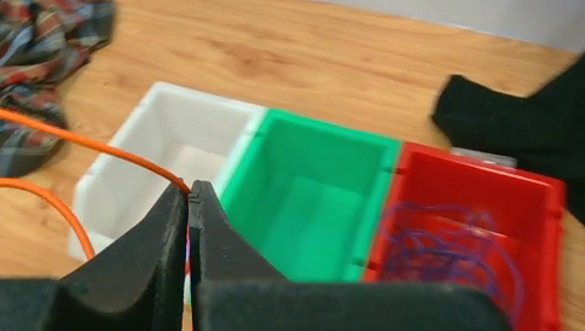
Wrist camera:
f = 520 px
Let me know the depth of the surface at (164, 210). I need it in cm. ~11.3 cm
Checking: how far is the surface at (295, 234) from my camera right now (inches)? ~19.1 in
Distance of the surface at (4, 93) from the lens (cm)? ~53.8 cm
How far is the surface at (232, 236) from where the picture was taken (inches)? ~4.0 in
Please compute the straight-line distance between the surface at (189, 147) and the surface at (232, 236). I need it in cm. ~46.1 cm
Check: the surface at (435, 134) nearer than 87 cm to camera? Yes
